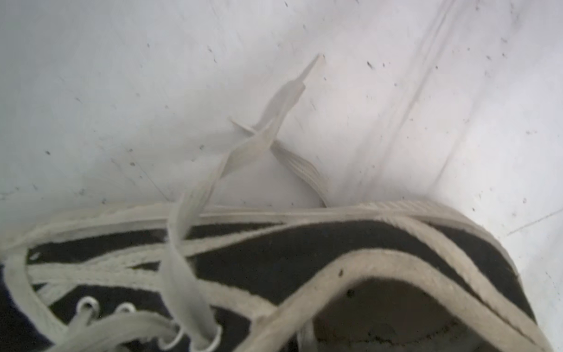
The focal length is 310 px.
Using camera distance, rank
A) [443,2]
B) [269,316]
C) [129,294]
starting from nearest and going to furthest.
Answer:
1. [269,316]
2. [129,294]
3. [443,2]

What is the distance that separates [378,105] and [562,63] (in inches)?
4.16

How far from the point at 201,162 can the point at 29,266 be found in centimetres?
6.8

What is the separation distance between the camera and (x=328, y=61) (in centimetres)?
15.0

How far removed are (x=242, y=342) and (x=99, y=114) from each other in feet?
0.396

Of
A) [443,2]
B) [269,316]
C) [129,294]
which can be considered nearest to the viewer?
[269,316]

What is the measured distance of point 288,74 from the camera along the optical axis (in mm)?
151

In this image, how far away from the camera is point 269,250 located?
9.7 cm

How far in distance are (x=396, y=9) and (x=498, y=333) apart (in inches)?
5.42

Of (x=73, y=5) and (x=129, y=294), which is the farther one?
(x=73, y=5)

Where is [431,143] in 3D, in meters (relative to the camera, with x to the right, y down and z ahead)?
(0.078, -0.016, 0.151)

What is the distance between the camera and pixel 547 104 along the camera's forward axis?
0.150m

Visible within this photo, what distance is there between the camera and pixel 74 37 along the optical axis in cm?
15.2

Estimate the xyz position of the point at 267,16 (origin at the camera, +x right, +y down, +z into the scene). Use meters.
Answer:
(-0.005, -0.069, 0.150)

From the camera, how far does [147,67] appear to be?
15.2 centimetres

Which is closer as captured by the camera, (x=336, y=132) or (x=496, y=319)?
(x=496, y=319)

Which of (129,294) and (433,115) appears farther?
(433,115)

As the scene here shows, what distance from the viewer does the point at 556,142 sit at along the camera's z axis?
5.96 inches

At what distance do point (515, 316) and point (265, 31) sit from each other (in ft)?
0.470

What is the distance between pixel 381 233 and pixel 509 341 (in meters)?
0.045

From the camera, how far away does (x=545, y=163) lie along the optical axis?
152 millimetres

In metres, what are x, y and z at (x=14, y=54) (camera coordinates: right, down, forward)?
(-0.109, -0.047, 0.152)

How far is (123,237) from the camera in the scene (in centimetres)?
11.4
